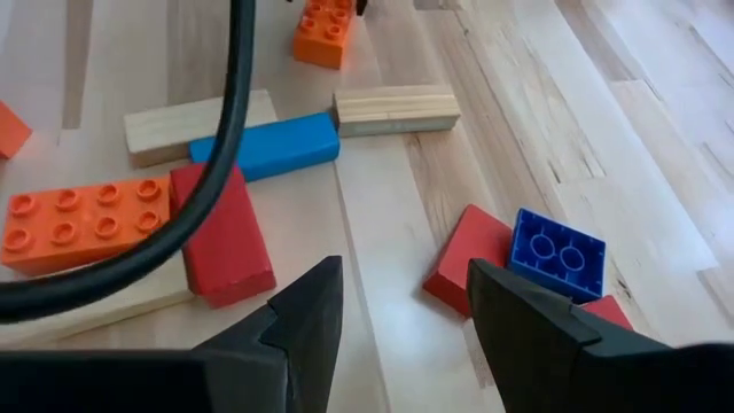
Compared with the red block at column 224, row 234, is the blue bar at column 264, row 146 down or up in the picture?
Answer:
up
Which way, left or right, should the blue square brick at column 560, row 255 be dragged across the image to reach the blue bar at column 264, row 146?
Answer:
left
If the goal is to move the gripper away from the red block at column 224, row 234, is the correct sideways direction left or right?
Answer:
right
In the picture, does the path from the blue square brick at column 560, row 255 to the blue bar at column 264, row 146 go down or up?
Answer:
up
